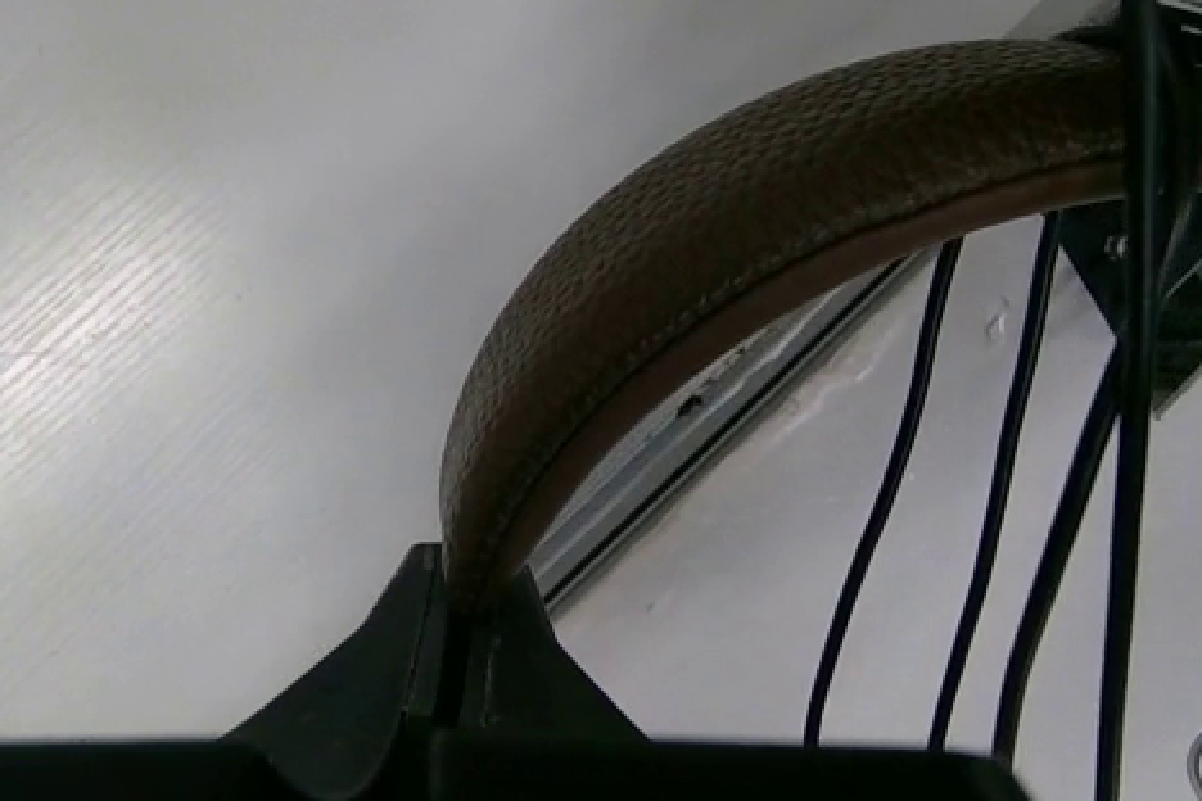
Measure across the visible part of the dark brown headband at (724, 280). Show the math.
Physical span ≈ 8.1 cm
Endpoints: (443, 461), (1089, 46)
Span in pixels = √((1089 - 443)² + (461 - 46)²) = 768 px
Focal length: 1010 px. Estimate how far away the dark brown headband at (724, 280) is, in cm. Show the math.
Depth = focal length · physical span / span in pixels = 1010 · 8.1 / 768 = 10.7 cm
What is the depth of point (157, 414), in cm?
33.7
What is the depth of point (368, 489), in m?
0.359
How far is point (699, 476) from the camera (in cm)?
38.6
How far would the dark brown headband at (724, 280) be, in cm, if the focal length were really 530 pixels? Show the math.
Depth = focal length · physical span / span in pixels = 530 · 8.1 / 768 = 5.6 cm
